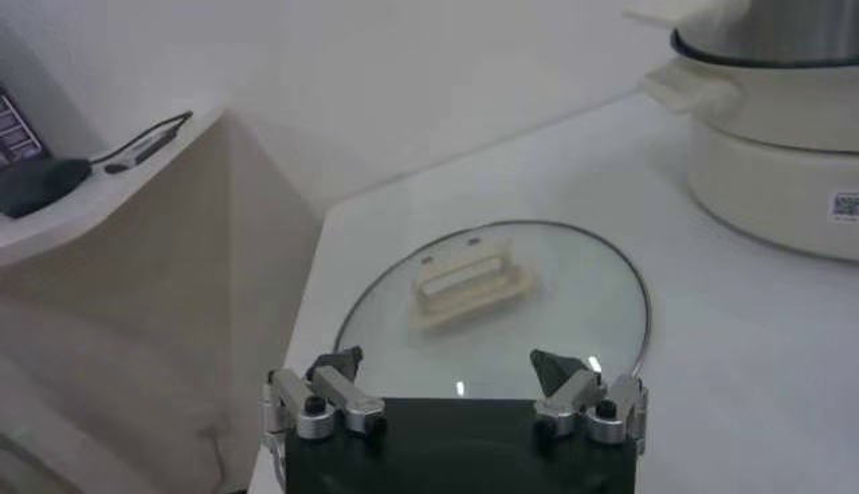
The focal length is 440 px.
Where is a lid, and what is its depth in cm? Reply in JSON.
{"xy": [517, 287], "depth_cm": 36.3}
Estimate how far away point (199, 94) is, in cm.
62.5
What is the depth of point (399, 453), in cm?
13.8
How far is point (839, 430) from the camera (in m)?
0.240
